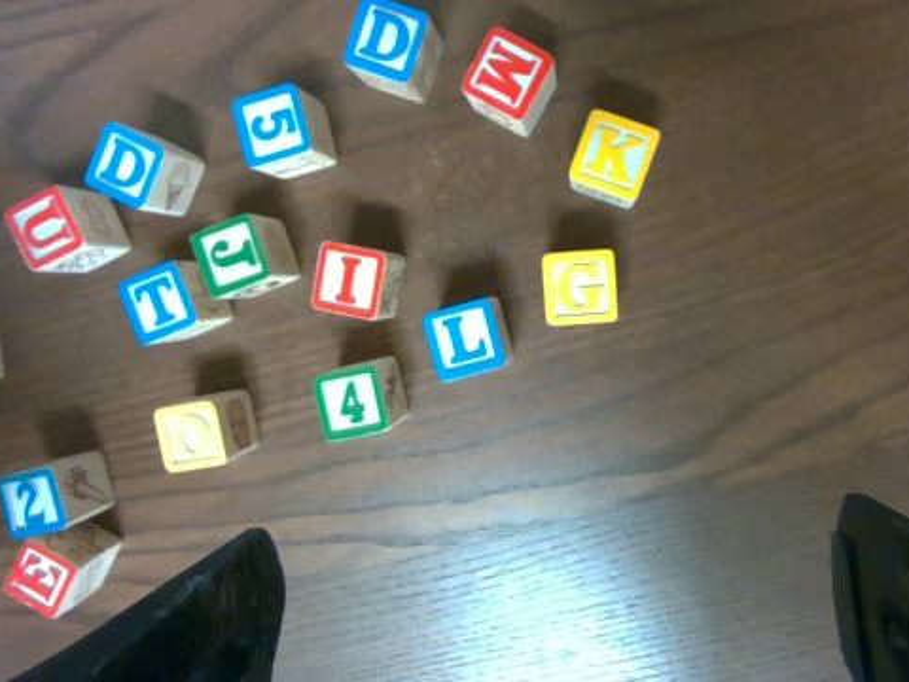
### For a person facing the camera, which one is on their left, the yellow block at (578, 271) or the cube at (146, 171)?
the yellow block

### For someone standing in front of the camera and facing it, is the cube at (146, 171) to their left or right?
right

